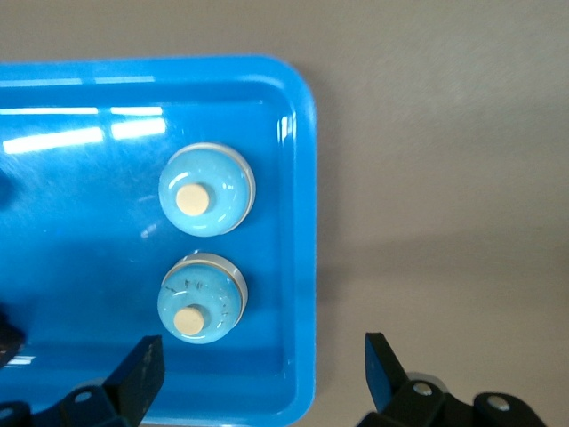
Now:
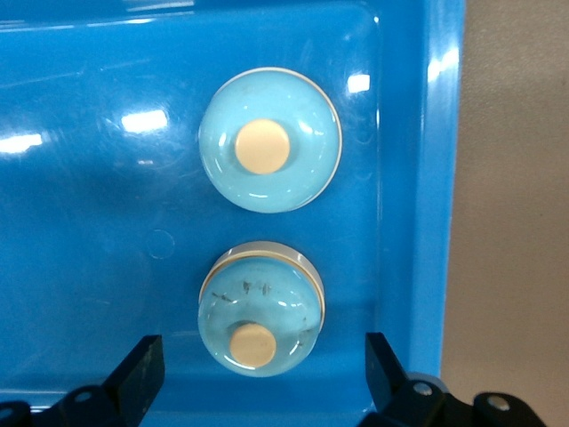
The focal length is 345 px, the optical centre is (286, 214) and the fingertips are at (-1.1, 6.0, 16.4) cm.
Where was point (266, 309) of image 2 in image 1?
[198, 298]
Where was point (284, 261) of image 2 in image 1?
[215, 266]
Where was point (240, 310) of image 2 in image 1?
[182, 298]
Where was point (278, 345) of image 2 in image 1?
[205, 321]
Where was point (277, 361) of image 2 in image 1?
[206, 332]
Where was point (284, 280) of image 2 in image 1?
[212, 279]
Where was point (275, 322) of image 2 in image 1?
[204, 306]
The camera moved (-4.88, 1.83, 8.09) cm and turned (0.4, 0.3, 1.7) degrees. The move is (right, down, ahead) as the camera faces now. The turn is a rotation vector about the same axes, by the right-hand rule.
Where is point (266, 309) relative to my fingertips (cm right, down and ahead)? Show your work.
Same point in image 1: (198, 298)
Lens distortion: small
With the camera's turn undone = (198, 298) rotated by (-0.4, -0.3, -1.7) degrees = (198, 303)
Shift in x = 198 - 266 = -68 px
Pixels from centre = 198 - 286 = -88 px
Depth = (focal length · move right - pixels from centre · move ahead) / shift = (345 · (-4.88) - (-88) · 8.09) / (-68) = (-1683.6 - (-711.92)) / (-68) = -971.68 / (-68) = 14.3 cm
Right of the camera = (x - centre x) · depth / focal length = (266 - 286) · 14.3 / 345 = -0.8 cm
Down from the camera = (y - centre y) · depth / focal length = (309 - 214) · 14.3 / 345 = 3.9 cm
From the fingertips = (right, down, depth) - fingertips = (-0.8, 3.9, 14.3) - (-1.1, 6.0, 16.4) = (0.3, -2.1, -2.1) cm
Between the fingers? no
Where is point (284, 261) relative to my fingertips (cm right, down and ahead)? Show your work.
Same point in image 1: (215, 266)
Lens distortion: small
With the camera's turn undone = (215, 266) rotated by (-0.4, -0.3, -1.7) degrees = (215, 271)
Shift in x = 215 - 284 = -69 px
Pixels from centre = 215 - 286 = -71 px
Depth = (focal length · move right - pixels from centre · move ahead) / shift = (345 · (-4.88) - (-71) · 8.09) / (-69) = (-1683.6 - (-574.39)) / (-69) = -1109.21 / (-69) = 16.1 cm
Right of the camera = (x - centre x) · depth / focal length = (284 - 286) · 16.1 / 345 = -0.1 cm
Down from the camera = (y - centre y) · depth / focal length = (261 - 214) · 16.1 / 345 = 2.2 cm
From the fingertips = (right, down, depth) - fingertips = (-0.1, 2.2, 16.1) - (-1.1, 6.0, 16.4) = (1.0, -3.8, -0.3) cm
Between the fingers? no
